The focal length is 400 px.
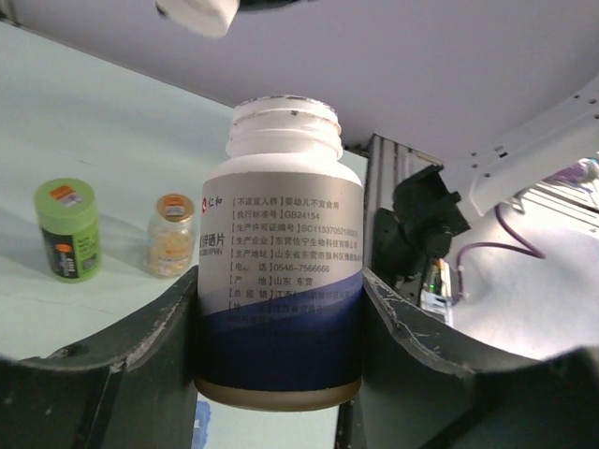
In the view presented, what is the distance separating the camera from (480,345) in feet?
0.269

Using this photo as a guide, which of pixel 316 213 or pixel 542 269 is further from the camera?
pixel 542 269

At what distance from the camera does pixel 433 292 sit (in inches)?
21.93

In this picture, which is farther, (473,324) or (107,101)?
(107,101)

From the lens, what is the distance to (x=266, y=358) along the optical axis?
10.1 cm

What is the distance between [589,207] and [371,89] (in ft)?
1.804

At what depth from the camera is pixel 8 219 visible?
0.436 metres

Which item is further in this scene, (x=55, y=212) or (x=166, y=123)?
(x=166, y=123)

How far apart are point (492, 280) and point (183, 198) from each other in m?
0.474

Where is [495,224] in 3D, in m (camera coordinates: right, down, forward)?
(0.344, 0.001, 0.715)

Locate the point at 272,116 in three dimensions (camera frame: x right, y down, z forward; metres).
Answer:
(-0.008, -0.031, 0.115)

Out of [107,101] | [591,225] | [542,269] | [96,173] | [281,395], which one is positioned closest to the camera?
[281,395]

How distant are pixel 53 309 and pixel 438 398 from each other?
1.378ft

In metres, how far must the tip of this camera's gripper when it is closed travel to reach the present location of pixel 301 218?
0.048

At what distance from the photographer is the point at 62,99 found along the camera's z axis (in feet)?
1.935

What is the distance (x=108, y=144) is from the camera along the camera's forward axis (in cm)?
55.9

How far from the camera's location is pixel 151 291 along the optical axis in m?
0.433

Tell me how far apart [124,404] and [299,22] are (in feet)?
2.316

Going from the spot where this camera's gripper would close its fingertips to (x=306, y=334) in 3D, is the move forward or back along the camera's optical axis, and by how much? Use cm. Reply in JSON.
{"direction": "back", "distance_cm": 4.6}

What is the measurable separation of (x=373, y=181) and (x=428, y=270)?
194 mm

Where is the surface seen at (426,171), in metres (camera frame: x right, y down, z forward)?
(0.151, -0.063, 0.486)

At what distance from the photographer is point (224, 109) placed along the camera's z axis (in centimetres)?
69.9

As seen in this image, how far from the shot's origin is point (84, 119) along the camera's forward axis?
57.6 cm

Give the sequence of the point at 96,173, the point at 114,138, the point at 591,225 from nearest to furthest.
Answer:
the point at 96,173 < the point at 114,138 < the point at 591,225

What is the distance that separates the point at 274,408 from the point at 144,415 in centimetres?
3.6

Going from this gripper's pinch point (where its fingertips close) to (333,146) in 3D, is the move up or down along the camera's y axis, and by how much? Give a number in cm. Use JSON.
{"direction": "up", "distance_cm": 4.3}

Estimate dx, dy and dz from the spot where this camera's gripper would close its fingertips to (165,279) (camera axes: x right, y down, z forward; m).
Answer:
(-0.146, 0.042, 0.300)
